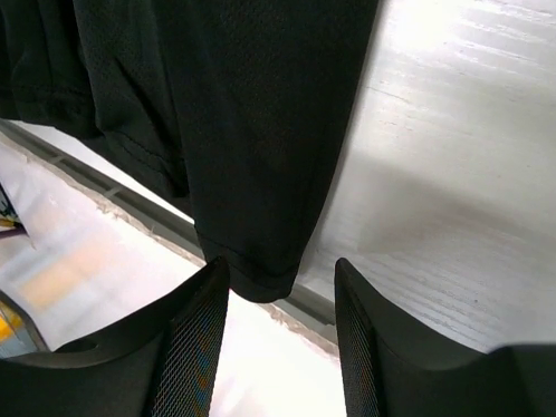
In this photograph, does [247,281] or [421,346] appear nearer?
[421,346]

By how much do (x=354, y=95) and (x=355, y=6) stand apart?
2.4 cm

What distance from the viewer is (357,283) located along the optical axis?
11.5cm

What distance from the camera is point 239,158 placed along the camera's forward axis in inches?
5.29

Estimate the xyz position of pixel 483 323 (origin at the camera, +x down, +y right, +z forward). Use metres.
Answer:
(0.035, 0.063, 0.129)

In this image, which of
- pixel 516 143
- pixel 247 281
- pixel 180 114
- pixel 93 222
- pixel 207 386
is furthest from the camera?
pixel 93 222

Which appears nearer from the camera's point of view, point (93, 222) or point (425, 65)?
point (425, 65)

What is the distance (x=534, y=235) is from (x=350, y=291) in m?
0.047

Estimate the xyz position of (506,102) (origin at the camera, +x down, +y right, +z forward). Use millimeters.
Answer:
(-23, 49, 91)

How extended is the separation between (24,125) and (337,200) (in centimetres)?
21.7

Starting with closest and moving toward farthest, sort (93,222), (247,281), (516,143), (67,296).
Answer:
(516,143), (247,281), (93,222), (67,296)

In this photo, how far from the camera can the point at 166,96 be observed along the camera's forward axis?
5.60 inches

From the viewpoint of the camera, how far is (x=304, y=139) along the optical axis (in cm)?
12.2

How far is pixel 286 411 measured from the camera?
25.0 centimetres

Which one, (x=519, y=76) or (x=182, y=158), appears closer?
(x=519, y=76)

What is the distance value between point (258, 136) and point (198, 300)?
5.0cm

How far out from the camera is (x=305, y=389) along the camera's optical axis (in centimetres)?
22.0

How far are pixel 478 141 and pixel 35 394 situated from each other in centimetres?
9.6

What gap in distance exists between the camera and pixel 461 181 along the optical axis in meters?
0.108

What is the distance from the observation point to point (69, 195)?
26.6 centimetres

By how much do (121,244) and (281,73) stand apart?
0.185m

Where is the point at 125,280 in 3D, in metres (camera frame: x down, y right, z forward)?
(0.047, -0.099, 0.288)

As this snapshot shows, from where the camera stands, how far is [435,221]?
12.0cm
